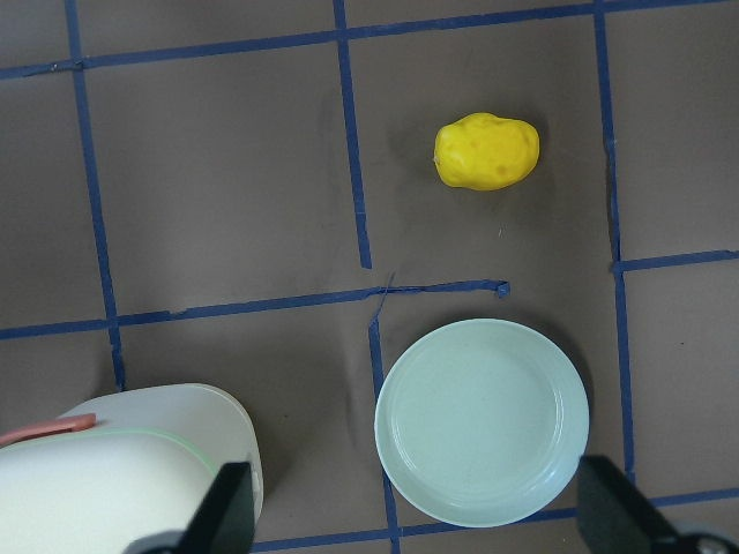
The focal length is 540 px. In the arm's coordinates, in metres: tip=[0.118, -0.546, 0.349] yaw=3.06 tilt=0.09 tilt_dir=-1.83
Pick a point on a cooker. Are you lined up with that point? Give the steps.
Cooker: pixel (128, 473)
Where the gripper would land: (380, 329)
Error right in the picture: about -0.165 m
Error up in the picture: about -0.069 m
Picture right, in the arm's axes = (cos(yaw), sin(yaw)) = (cos(3.06), sin(3.06)) = (-0.997, 0.082)
Picture up, in the arm's axes = (-sin(yaw), cos(yaw)) = (-0.082, -0.997)
Move = error right * picture right + error up * picture up = -0.165 * (-0.997, 0.082) + (-0.069) * (-0.082, -0.997) = (0.170, 0.055) m
Goal = tip + move = (0.118, -0.546) + (0.170, 0.055) = (0.288, -0.491) m
Length of the move = sqrt(0.170^2 + 0.055^2) = 0.179 m
Lined up (within 0.02 m)? 0.179 >= 0.02, so no
